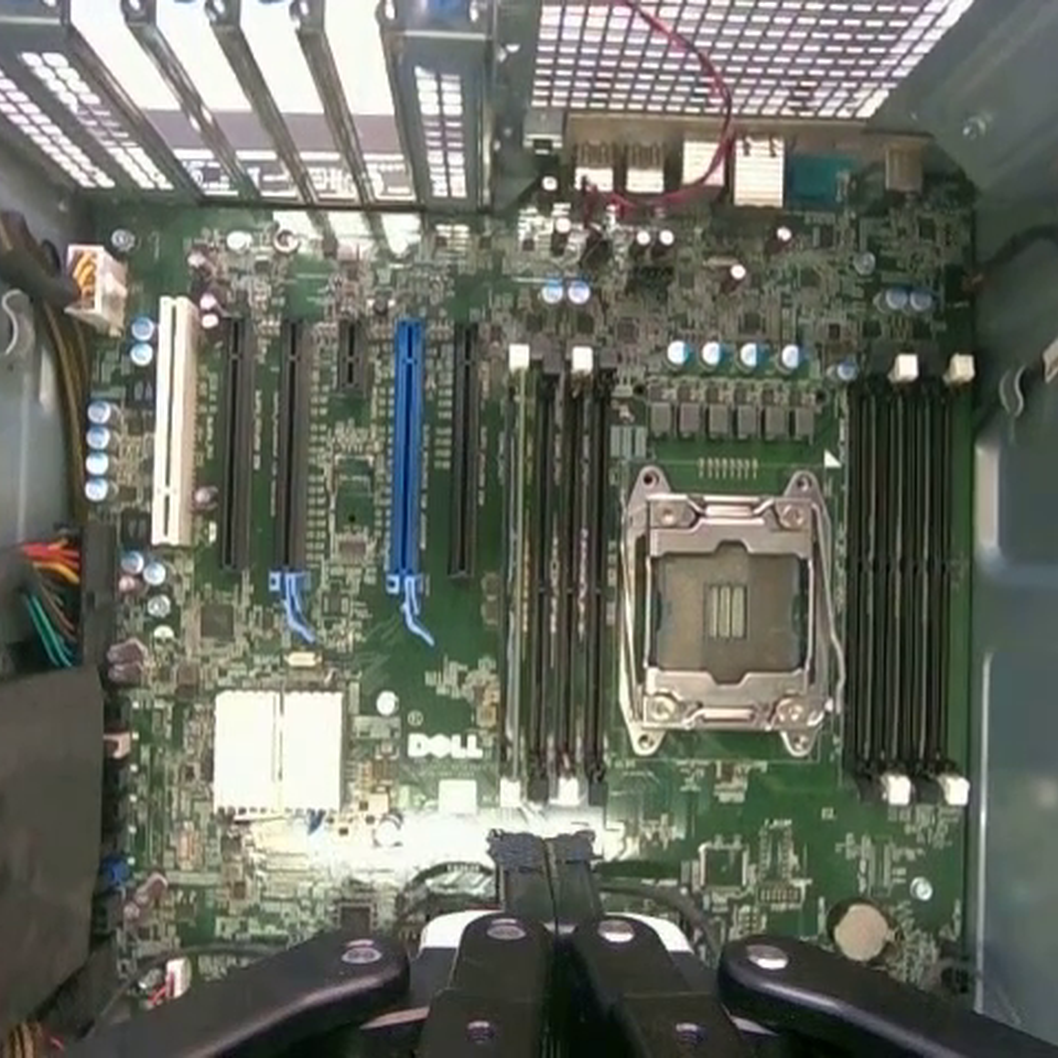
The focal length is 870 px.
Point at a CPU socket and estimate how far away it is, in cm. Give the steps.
Location: (728, 605)
Edges: (726, 497), (726, 730)
Span in the image = 730 - 497 = 233 px
Actual span ≈ 8.5 cm
Distance from the camera = focal length · actual span / span in the image = 870 · 8.5 / 233 = 31.7 cm
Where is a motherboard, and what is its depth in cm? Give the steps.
Location: (503, 512)
Edges: (123, 572), (965, 576)
Span in the image = √((965 - 123)² + (576 - 572)²) = 842 px
Actual span ≈ 30.8 cm
Distance from the camera = focal length · actual span / span in the image = 870 · 30.8 / 842 = 31.8 cm
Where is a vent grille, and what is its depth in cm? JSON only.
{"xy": [792, 56], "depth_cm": 25.1}
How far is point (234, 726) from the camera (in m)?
0.307
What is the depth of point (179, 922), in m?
0.313
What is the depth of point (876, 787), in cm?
30.6
